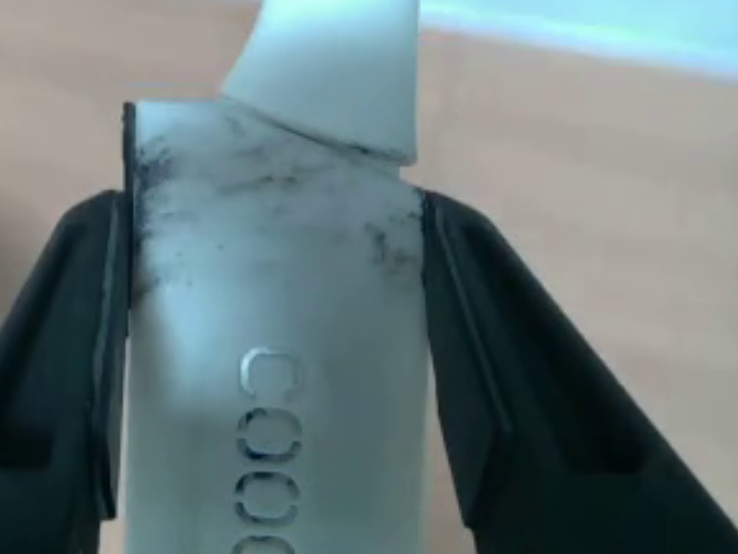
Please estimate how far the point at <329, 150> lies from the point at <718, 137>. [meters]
0.514 m
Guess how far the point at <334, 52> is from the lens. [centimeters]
13.1 cm
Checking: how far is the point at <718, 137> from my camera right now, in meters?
0.586 m
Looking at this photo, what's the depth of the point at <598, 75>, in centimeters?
59.6 cm
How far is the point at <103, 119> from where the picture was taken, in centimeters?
57.3 cm
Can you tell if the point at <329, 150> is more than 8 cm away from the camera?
yep
